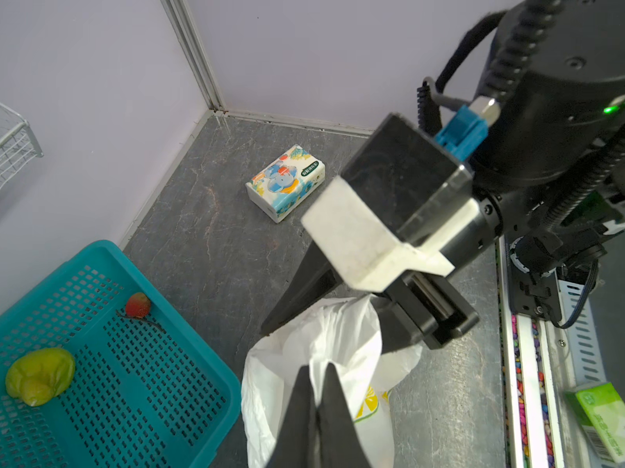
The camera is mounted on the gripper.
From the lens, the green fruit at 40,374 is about 378 millimeters away.
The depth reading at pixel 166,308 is 364 millimeters.
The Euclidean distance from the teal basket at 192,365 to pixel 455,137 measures 478 millimeters.
